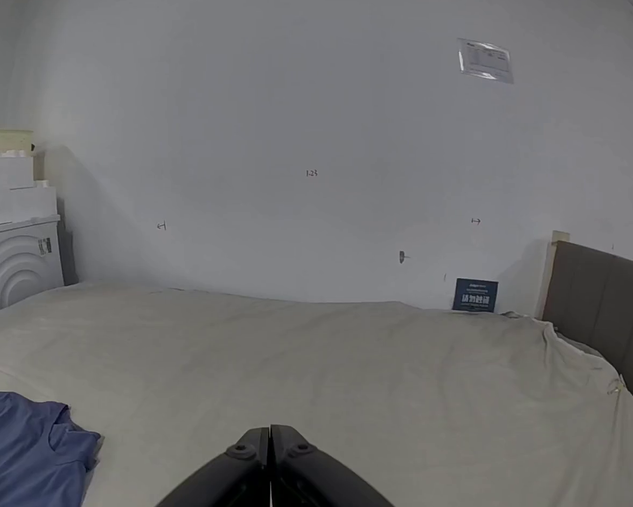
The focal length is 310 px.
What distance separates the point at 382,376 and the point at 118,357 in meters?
0.591

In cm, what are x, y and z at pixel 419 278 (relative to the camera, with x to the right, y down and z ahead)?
(38.2, 8.2, 109.2)

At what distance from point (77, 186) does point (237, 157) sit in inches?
36.41

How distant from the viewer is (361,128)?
104.6cm

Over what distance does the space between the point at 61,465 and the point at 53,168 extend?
168.2cm

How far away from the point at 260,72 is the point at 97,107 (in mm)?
859

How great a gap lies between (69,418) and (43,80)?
79.37 inches

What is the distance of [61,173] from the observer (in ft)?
4.075

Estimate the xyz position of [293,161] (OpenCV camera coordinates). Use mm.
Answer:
(-78, -338, 1094)

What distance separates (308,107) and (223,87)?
357 mm

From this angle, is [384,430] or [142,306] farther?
[142,306]

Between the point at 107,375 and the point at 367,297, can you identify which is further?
the point at 367,297

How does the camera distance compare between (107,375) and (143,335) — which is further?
(143,335)

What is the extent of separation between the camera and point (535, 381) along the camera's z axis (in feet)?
1.755

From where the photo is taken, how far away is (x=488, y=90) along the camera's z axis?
3.131 feet

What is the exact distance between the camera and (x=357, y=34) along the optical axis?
3.232ft

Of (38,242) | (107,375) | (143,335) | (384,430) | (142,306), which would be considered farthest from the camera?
(38,242)

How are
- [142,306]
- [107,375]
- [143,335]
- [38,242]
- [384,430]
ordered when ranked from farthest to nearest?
[38,242]
[142,306]
[143,335]
[107,375]
[384,430]

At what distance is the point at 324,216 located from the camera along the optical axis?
1108mm

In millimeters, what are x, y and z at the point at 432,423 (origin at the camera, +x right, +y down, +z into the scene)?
(205, 275, 442)

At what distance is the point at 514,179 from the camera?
992 mm

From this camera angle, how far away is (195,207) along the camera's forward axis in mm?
1167

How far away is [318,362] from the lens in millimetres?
637
